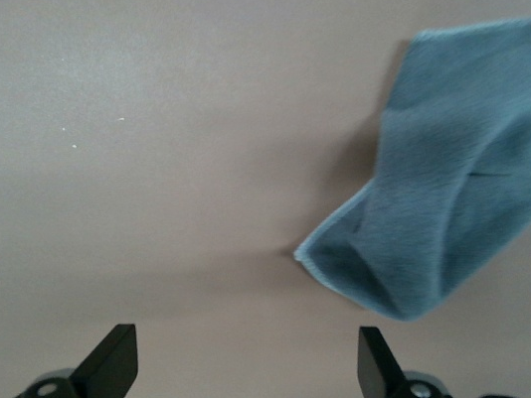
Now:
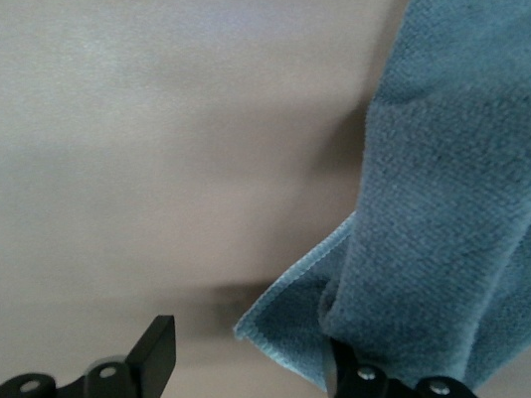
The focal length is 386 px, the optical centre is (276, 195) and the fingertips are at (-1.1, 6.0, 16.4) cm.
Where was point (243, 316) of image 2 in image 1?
[300, 246]
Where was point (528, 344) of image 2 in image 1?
[480, 267]
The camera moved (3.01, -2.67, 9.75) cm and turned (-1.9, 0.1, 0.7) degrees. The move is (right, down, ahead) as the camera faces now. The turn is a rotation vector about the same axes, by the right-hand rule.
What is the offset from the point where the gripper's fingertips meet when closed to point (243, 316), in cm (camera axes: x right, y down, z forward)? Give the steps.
Same point in image 1: (300, 246)
Lens distortion: small
With the camera's turn undone = (300, 246) rotated by (1.9, -0.1, -0.7) degrees = (300, 233)
Parallax in y = 233 - 316 = -83 px
Pixels from centre = 233 - 195 = 38 px
Depth = (focal length · move down - pixels from centre · move ahead) / parallax = (386 · (-2.67) - 38 · 9.75) / (-83) = (-1030.62 - 370.5) / (-83) = -1401.12 / (-83) = 16.9 cm
Right of the camera = (x - centre x) · depth / focal length = (243 - 276) · 16.9 / 386 = -1.4 cm
Down from the camera = (y - centre y) · depth / focal length = (316 - 195) · 16.9 / 386 = 5.3 cm
From the fingertips = (right, down, depth) - fingertips = (-1.4, 5.3, 16.9) - (-1.1, 6.0, 16.4) = (-0.3, -0.7, 0.5) cm
Would the fingertips close on that exact spot? maybe
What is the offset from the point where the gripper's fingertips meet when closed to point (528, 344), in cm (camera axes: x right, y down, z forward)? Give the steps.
Same point in image 1: (480, 267)
Lens distortion: small
With the camera's turn undone = (480, 267) rotated by (1.9, -0.1, -0.7) degrees = (479, 251)
Parallax in y = 251 - 344 = -93 px
Pixels from centre = 251 - 195 = 56 px
Depth = (focal length · move down - pixels from centre · move ahead) / parallax = (386 · (-2.67) - 56 · 9.75) / (-93) = (-1030.62 - 546) / (-93) = -1576.62 / (-93) = 17.0 cm
Right of the camera ≈ 11.2 cm
Down from the camera ≈ 6.7 cm
From the fingertips = (right, down, depth) - fingertips = (11.2, 6.7, 17.0) - (-1.1, 6.0, 16.4) = (12.3, 0.7, 0.6) cm
Would the fingertips close on that exact spot? no
